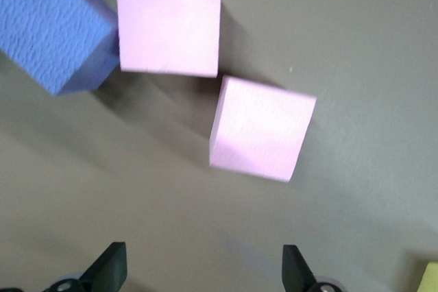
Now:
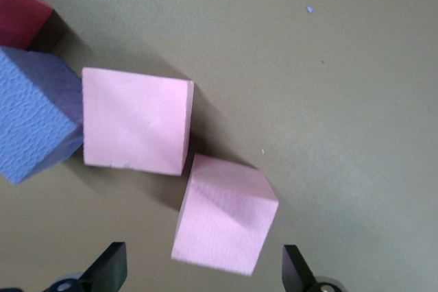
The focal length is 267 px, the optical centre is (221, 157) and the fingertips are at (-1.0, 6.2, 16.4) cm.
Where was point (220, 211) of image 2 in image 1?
[256, 112]
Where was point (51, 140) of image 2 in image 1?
[87, 45]
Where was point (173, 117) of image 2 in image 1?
[207, 13]
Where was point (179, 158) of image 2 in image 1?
[214, 58]
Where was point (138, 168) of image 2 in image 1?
[174, 70]
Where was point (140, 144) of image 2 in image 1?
[175, 43]
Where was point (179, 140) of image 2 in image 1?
[214, 37]
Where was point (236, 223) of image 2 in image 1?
[273, 124]
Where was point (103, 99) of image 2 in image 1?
out of view
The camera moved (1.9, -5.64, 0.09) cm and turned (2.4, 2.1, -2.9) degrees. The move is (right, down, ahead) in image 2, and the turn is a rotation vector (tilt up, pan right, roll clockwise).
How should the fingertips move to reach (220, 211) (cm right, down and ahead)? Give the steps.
Same point in image 1: (256, 112)
Lens distortion: small
Without the rotation = (256, 112) rotated by (-2.4, -2.1, 2.9) degrees = (248, 125)
Disparity in y = 125 - 211 = -86 px
Pixels from centre = 125 - 157 = -32 px
Depth = (focal length × move down - pixels from centre × move ahead) / disparity = (267 × (-5.64) - (-32) × 0.09) / (-86) = (-1505.88 - (-2.88)) / (-86) = -1503 / (-86) = 17.5 cm
Right of the camera = (x - centre x) × depth / focal length = (220 - 221) × 17.5 / 267 = -0.1 cm
Down from the camera = (y - centre y) × depth / focal length = (211 - 157) × 17.5 / 267 = 3.5 cm
Offset = (right, down, depth) - fingertips = (-0.1, 3.5, 17.5) - (-1.0, 6.2, 16.4) = (0.9, -2.7, 1.1) cm
If I closed now, would that point be between the fingertips? no
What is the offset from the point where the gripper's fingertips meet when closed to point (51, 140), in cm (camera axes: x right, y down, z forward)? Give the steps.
Same point in image 1: (87, 45)
Lens distortion: small
Without the rotation = (87, 45) rotated by (-2.4, -2.1, 2.9) degrees = (83, 49)
Disparity in y = 49 - 140 = -91 px
Pixels from centre = 49 - 157 = -108 px
Depth = (focal length × move down - pixels from centre × move ahead) / disparity = (267 × (-5.64) - (-108) × 0.09) / (-91) = (-1505.88 - (-9.72)) / (-91) = -1496.16 / (-91) = 16.4 cm
Right of the camera ≈ -10.6 cm
Down from the camera ≈ -1.1 cm
Offset = (right, down, depth) - fingertips = (-10.6, -1.1, 16.4) - (-1.0, 6.2, 16.4) = (-9.6, -7.3, 0.0) cm
If I closed now, would that point be between the fingertips? no
